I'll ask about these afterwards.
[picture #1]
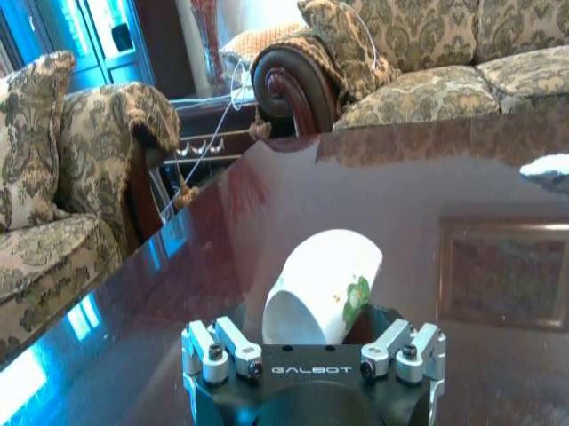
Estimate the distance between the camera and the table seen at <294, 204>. 43.3cm
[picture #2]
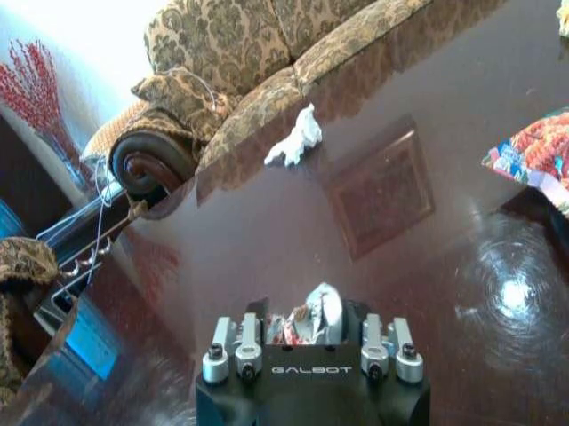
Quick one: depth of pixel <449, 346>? 17.7cm
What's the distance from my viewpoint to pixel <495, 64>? 36.4cm
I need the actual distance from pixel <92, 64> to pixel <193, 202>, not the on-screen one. 181.3cm
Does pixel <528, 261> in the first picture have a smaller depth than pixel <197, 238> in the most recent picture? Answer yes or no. yes
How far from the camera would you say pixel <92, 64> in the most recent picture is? 192.5cm
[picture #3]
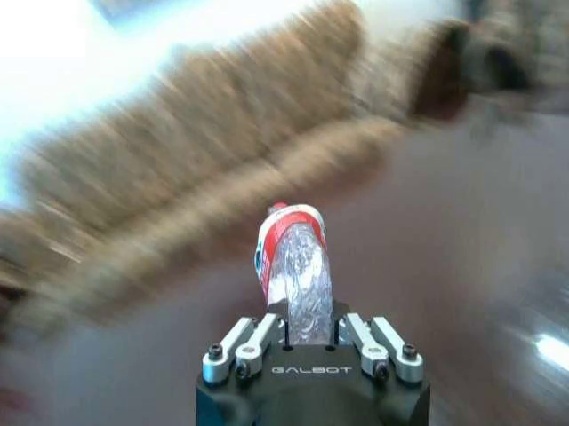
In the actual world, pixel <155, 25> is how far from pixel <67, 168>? 70.5cm
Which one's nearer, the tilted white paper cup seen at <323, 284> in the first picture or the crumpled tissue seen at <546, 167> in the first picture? the tilted white paper cup
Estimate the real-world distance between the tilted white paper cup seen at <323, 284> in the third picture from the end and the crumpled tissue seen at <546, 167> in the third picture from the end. 34.3cm
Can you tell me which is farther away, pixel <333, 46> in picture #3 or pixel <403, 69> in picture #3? pixel <333, 46> in picture #3
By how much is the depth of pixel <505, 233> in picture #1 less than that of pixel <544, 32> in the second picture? 7.0cm
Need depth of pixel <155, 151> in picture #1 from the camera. 91.9cm
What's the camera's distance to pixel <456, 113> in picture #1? 89.2cm
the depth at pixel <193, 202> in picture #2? 68.3cm
